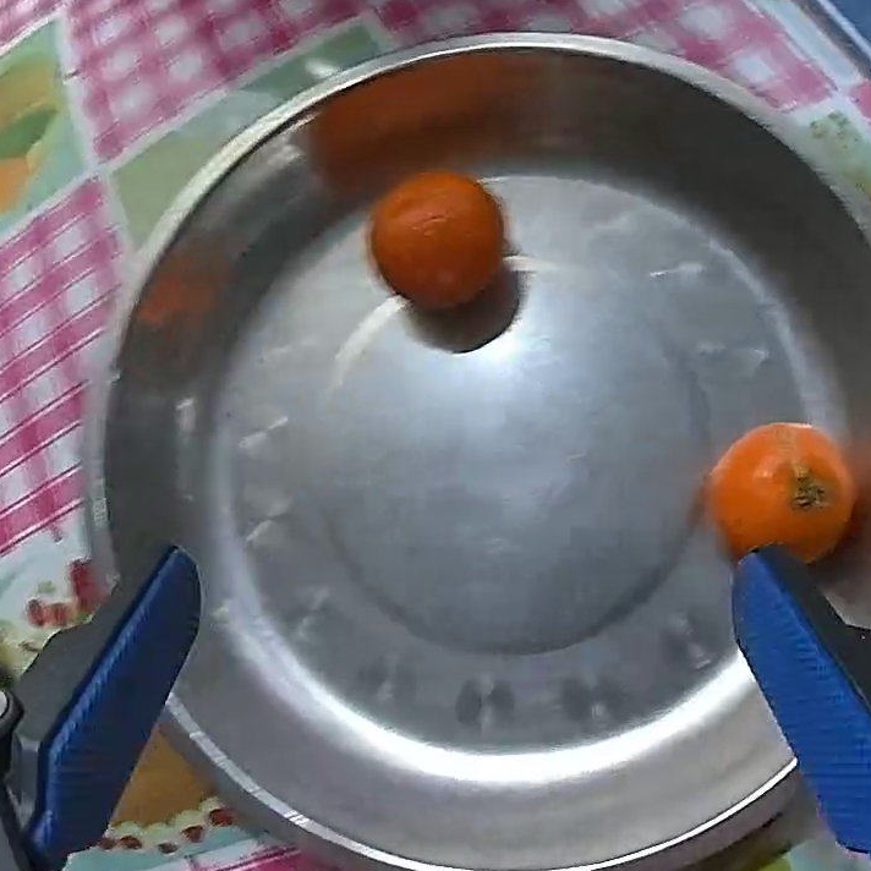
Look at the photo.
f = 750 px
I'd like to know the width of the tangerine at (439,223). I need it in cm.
approximately 4 centimetres
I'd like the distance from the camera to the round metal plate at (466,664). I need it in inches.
approximately 8 inches
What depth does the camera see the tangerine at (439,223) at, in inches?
approximately 8 inches
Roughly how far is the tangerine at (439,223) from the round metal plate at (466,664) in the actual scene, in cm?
approximately 12 centimetres
